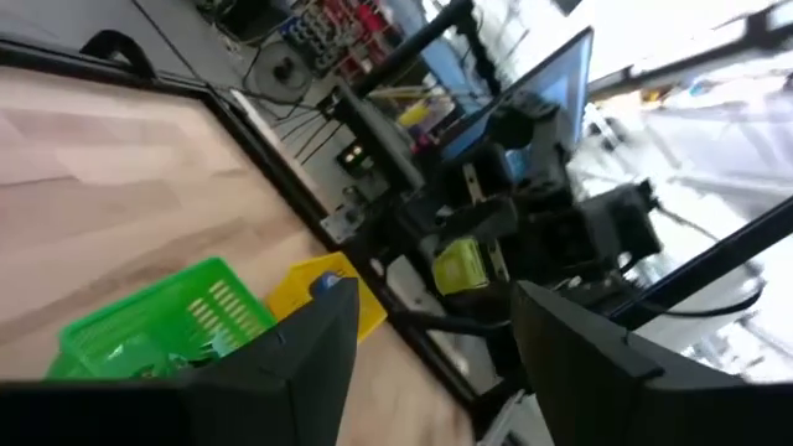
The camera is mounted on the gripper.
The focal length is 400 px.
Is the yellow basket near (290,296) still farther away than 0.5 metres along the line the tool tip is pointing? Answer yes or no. No
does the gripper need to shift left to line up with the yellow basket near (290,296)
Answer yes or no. Yes
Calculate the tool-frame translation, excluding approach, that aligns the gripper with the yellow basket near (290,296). Left by 0.140 metres; down by 0.182 metres
